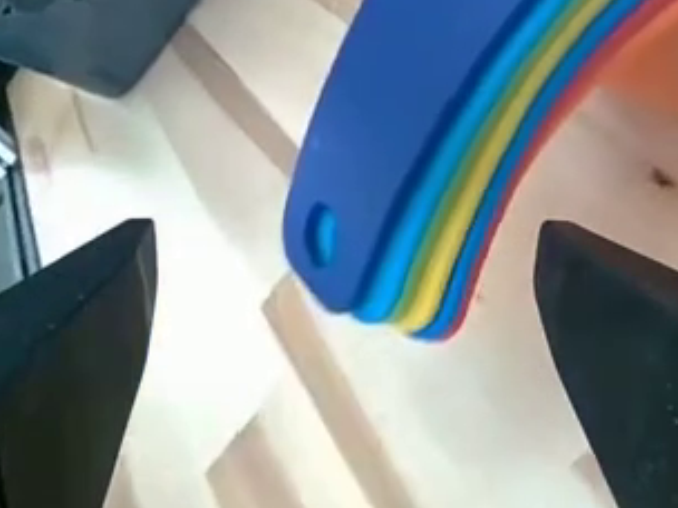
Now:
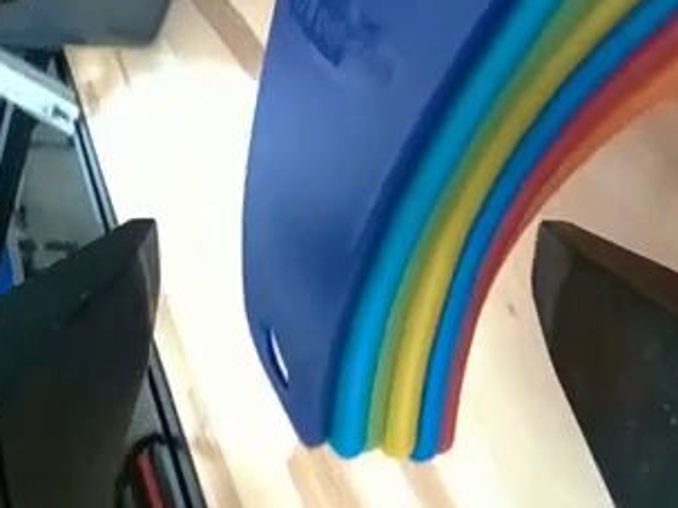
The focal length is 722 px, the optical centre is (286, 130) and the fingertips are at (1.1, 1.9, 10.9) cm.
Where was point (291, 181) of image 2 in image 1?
[376, 74]
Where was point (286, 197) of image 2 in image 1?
[368, 89]
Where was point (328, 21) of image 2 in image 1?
out of view
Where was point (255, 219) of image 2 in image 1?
[330, 111]
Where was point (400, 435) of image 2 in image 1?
[421, 311]
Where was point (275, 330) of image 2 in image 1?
[329, 208]
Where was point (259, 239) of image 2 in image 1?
[330, 128]
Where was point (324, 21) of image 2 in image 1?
out of view
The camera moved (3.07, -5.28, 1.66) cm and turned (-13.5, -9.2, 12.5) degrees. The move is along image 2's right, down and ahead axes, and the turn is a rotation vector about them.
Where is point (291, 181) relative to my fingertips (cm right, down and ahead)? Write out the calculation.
Match in image 1: (376, 74)
Lens distortion: small
Without the rotation = (376, 74) rotated by (13.5, 9.2, -12.5) degrees = (469, -141)
Parallax in y = -141 - 181 = -322 px
Pixels from centre = -141 - 130 = -271 px
Depth = (focal length · move down - pixels from centre · move ahead) / parallax = (722 · (-5.28) - (-271) · 1.66) / (-322) = (-3812.16 - (-449.86)) / (-322) = -3362.3 / (-322) = 10.4 cm
Right of the camera = (x - centre x) · depth / focal length = (291 - 286) · 10.4 / 722 = 0.1 cm
Down from the camera = (y - centre y) · depth / focal length = (181 - 130) · 10.4 / 722 = 0.7 cm
Offset = (right, down, depth) - fingertips = (0.1, 0.7, 10.4) - (1.1, 1.9, 10.9) = (-1.0, -1.2, -0.5) cm
Is that point where the fingertips would close? maybe
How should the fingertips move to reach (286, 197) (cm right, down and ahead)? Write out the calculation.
Match in image 1: (368, 89)
Lens distortion: small
Without the rotation = (368, 89) rotated by (13.5, 9.2, -12.5) degrees = (464, -122)
Parallax in y = -122 - 197 = -319 px
Pixels from centre = -122 - 130 = -252 px
Depth = (focal length · move down - pixels from centre · move ahead) / parallax = (722 · (-5.28) - (-252) · 1.66) / (-319) = (-3812.16 - (-418.32)) / (-319) = -3393.84 / (-319) = 10.6 cm
Right of the camera = (x - centre x) · depth / focal length = (286 - 286) · 10.6 / 722 = 0.0 cm
Down from the camera = (y - centre y) · depth / focal length = (197 - 130) · 10.6 / 722 = 1.0 cm
Offset = (right, down, depth) - fingertips = (0.0, 1.0, 10.6) - (1.1, 1.9, 10.9) = (-1.1, -0.9, -0.3) cm
Is that point where the fingertips would close? yes
